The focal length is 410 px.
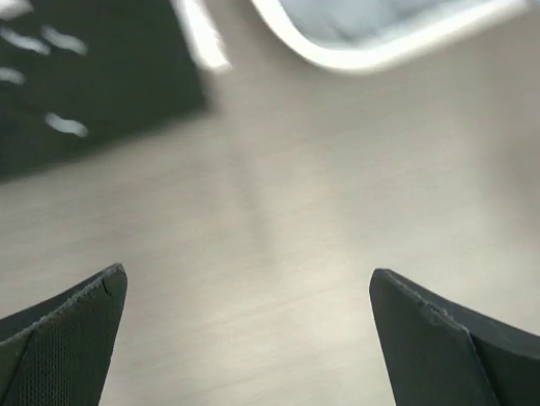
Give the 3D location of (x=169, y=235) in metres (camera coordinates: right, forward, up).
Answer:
(-0.105, 0.423, -0.034)

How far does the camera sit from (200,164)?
1.391 ft

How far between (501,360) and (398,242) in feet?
1.22

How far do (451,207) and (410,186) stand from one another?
4.9 centimetres

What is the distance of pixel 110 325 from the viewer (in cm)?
12.8

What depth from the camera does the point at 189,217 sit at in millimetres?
424

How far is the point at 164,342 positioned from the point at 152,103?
245 mm

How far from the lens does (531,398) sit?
65 millimetres

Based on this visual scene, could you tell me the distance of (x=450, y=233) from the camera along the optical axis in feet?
1.42

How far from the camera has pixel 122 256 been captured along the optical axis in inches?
16.58

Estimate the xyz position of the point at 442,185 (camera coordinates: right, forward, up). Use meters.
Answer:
(0.181, 0.432, 0.018)

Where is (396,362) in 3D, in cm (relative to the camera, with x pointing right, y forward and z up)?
(3.9, 12.3, -4.9)

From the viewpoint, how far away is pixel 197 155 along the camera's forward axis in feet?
1.39

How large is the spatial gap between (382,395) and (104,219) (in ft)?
1.15

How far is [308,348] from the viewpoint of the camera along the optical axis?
1.401ft

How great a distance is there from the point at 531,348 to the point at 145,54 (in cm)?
40.4

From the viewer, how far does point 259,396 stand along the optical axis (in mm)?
425

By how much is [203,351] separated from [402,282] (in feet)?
1.14
